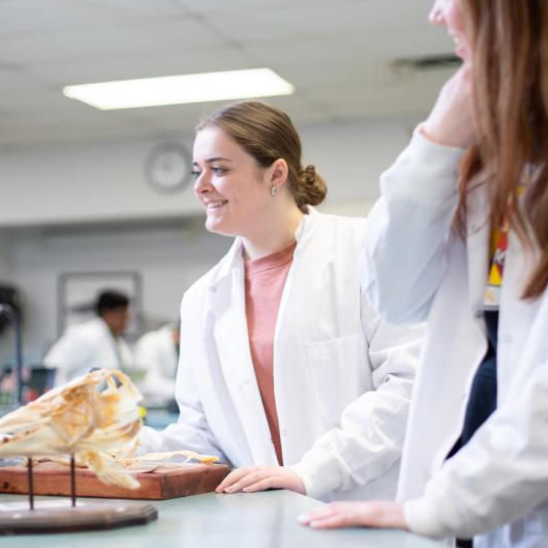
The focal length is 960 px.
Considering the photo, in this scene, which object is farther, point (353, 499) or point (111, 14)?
point (111, 14)

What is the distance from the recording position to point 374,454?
1912 millimetres

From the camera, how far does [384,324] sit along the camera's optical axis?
2067 millimetres

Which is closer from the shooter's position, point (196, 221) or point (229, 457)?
point (229, 457)

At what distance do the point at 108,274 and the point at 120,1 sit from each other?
5.24 meters

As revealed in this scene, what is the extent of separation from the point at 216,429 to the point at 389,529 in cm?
103

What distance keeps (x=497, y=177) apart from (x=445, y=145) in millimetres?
82

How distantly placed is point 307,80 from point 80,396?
15.5 feet

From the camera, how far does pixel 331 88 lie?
5942mm

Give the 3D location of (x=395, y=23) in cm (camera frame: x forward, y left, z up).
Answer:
(472, -59, 123)

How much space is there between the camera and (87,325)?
6.89 metres

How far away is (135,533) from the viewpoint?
1.14 meters

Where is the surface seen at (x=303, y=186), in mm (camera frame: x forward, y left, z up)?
(2426, -73, 220)

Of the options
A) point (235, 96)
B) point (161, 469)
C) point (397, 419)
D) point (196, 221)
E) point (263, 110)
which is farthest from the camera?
point (196, 221)

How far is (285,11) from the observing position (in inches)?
178

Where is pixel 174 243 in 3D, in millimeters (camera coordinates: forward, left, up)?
(9231, 958, 290)

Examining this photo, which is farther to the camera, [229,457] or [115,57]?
[115,57]

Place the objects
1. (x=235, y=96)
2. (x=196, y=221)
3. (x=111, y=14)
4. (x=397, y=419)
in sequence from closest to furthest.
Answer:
(x=397, y=419), (x=111, y=14), (x=235, y=96), (x=196, y=221)

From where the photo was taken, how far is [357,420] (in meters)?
1.93

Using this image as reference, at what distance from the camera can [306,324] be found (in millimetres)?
2105

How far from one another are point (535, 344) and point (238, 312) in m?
1.14

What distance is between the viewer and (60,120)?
671 cm

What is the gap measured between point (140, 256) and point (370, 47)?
15.4ft
